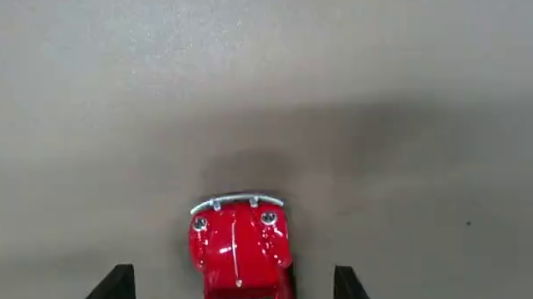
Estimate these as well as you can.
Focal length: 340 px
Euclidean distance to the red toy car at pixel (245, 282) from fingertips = 0.013 metres
